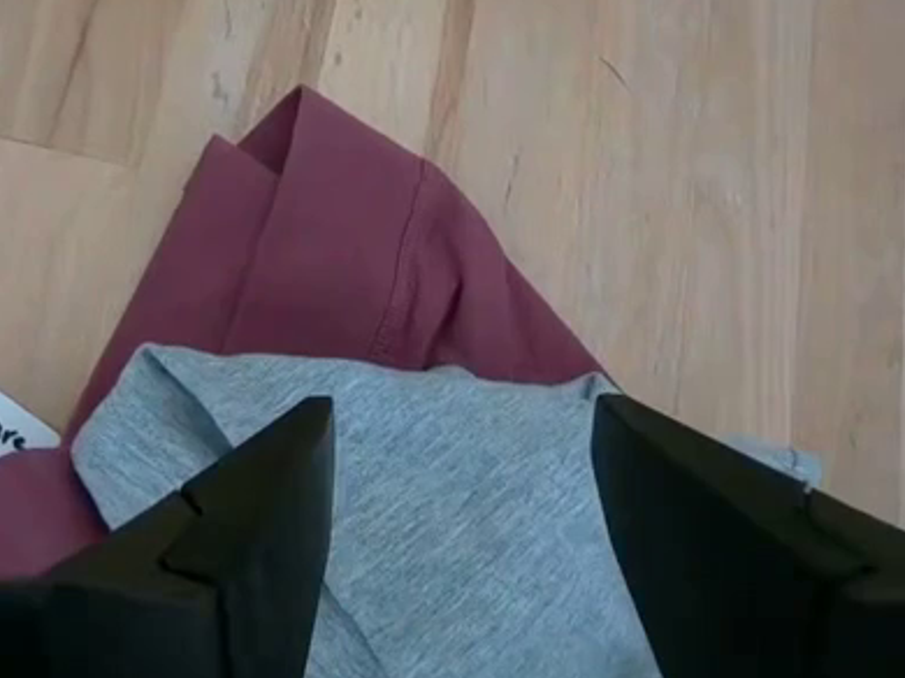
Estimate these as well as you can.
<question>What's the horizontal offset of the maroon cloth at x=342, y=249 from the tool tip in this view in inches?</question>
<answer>Left 1.0 inches</answer>
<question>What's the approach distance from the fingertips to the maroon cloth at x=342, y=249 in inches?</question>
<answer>~4.5 inches</answer>
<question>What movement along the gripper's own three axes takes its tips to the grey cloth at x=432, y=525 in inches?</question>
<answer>Left 0.0 inches / down 1.9 inches / forward 1.6 inches</answer>
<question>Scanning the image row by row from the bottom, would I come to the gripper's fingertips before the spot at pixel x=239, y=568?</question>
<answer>No</answer>
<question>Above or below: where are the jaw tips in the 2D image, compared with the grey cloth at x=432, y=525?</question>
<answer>Above</answer>
